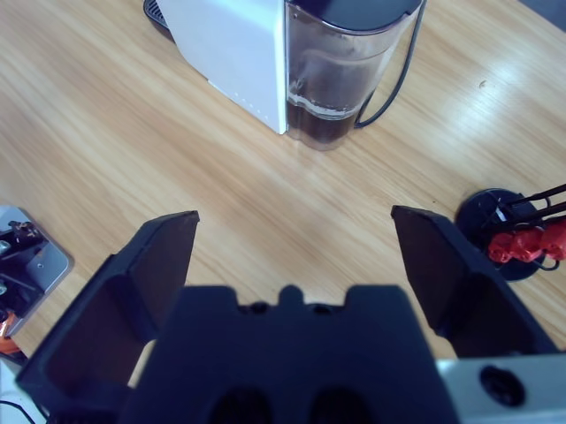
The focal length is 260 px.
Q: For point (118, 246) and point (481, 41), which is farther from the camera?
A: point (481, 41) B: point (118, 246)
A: A
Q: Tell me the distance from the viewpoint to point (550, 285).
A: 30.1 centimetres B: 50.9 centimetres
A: A
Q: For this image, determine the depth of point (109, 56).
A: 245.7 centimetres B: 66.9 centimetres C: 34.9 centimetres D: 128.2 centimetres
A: C
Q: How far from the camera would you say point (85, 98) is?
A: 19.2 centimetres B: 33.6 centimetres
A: B
